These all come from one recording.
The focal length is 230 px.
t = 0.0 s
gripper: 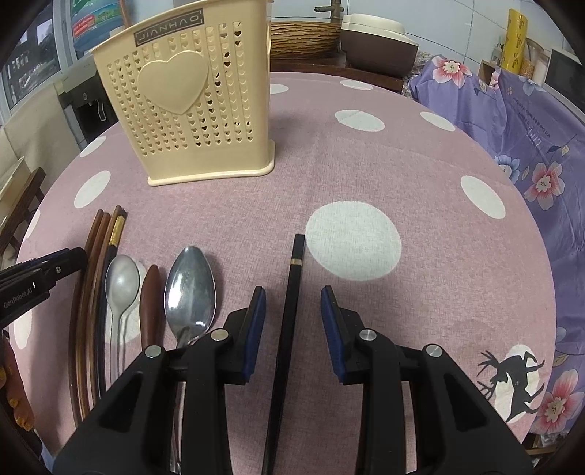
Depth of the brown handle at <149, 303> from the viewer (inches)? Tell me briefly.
Maybe 4.5 inches.

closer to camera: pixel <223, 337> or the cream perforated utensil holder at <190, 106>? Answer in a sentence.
The nearer one is pixel <223, 337>.

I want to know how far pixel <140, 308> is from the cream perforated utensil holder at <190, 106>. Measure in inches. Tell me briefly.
Close to 5.7 inches.

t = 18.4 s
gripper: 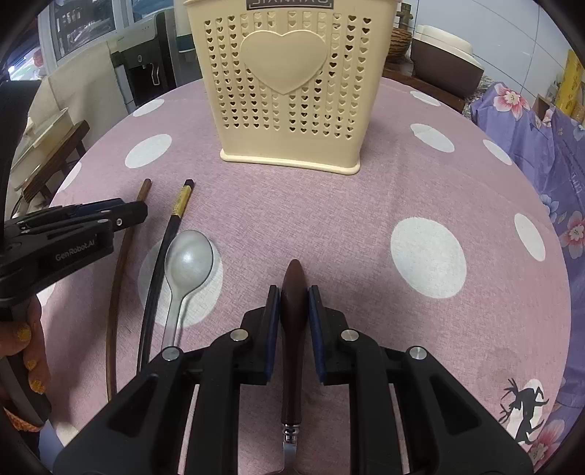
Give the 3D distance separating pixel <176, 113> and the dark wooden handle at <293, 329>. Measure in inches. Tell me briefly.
Close to 13.8 inches.

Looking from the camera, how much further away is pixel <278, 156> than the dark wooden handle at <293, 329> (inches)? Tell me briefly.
Around 3.2 inches deeper.

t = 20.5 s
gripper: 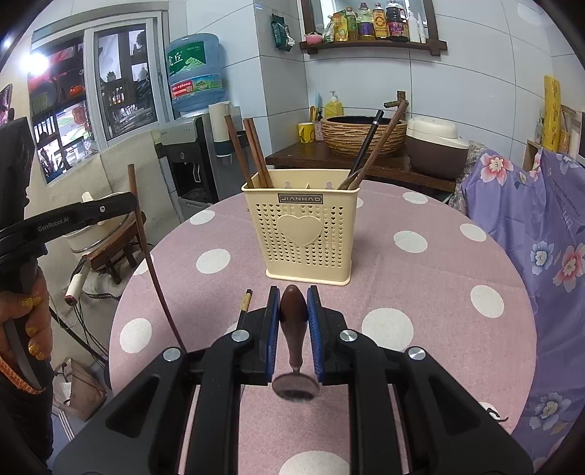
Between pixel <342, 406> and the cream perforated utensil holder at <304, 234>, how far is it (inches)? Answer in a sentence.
My estimate is 8.5 inches.

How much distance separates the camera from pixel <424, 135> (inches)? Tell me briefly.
22.6 inches from the camera.

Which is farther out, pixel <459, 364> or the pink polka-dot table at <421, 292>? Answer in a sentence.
The farther one is the pink polka-dot table at <421, 292>.

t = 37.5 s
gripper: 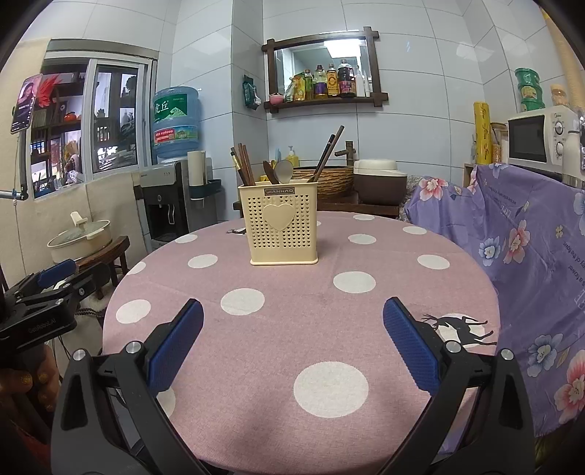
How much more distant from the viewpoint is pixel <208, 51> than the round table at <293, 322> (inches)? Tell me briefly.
Just about 25.3 inches.

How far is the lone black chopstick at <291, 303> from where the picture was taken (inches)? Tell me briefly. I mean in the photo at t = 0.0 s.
5.0 inches, roughly.

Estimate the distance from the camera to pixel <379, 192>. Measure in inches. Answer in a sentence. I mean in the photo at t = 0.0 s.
The camera is 7.3 inches from pixel <379, 192>.

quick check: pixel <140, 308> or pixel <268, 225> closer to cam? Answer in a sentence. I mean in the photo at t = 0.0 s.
The nearer one is pixel <140, 308>.

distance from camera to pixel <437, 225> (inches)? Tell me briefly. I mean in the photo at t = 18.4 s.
Around 6.4 inches.

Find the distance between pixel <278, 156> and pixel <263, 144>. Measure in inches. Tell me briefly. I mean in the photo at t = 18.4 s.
Estimated: 0.7 inches.

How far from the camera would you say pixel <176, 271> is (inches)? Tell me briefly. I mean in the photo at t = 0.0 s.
Roughly 4.7 inches from the viewpoint.

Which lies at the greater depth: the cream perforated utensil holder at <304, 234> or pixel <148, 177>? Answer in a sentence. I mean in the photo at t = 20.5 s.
Pixel <148, 177> is more distant.

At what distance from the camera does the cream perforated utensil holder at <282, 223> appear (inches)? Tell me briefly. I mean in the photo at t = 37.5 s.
Estimated at 16.1 inches.

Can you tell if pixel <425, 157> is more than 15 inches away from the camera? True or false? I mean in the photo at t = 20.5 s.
True.

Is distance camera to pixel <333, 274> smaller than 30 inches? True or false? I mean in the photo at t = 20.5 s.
True.

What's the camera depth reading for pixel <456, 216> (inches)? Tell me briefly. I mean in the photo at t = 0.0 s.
About 6.7 inches.

